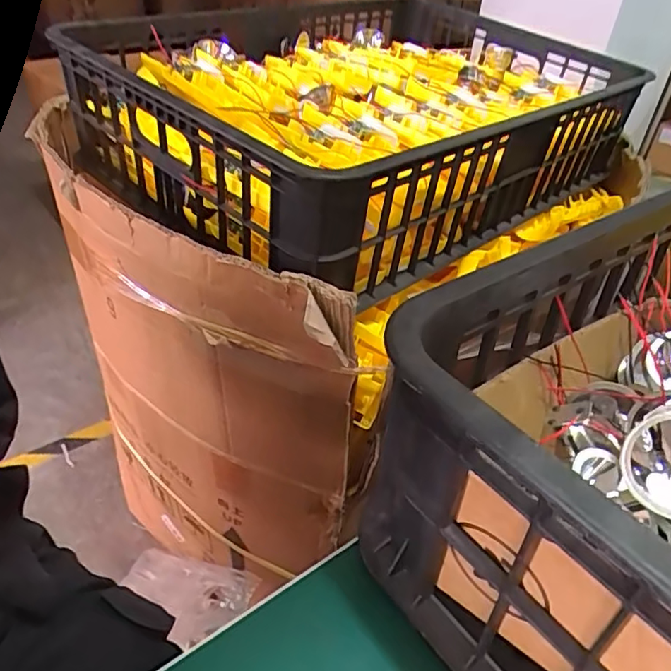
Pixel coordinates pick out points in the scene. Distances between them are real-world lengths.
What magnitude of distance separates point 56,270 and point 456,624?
1.69m

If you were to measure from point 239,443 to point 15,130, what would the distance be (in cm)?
169.6

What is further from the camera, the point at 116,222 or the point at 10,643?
the point at 116,222

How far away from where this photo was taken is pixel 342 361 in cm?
42.7

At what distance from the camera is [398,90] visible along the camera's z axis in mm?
610

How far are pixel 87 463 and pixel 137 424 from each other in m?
0.53

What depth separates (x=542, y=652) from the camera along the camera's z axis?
21.6cm

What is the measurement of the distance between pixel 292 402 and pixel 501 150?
291 millimetres

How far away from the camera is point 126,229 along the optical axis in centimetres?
46.5

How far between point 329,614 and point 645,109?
6.988ft

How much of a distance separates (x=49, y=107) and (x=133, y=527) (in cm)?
77.2

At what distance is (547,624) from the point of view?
19.9 cm

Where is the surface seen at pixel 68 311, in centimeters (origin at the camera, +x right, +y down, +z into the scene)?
(-71.2, -6.5, 150.7)

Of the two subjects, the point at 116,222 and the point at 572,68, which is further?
the point at 572,68

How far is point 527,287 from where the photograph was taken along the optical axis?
0.857 feet

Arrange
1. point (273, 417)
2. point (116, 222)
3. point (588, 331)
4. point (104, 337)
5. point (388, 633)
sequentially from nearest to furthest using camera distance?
point (388, 633)
point (588, 331)
point (116, 222)
point (273, 417)
point (104, 337)

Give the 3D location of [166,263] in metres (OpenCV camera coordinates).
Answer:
(-0.136, -0.058, 0.454)

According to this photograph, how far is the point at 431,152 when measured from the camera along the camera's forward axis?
41.2 centimetres

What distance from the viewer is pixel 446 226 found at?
1.704 ft

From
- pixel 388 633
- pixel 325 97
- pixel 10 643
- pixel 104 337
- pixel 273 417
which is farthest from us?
pixel 104 337

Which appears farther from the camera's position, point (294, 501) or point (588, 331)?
point (294, 501)

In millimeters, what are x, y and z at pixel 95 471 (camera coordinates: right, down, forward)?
(-482, 273, 1139)

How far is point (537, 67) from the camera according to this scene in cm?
69.4
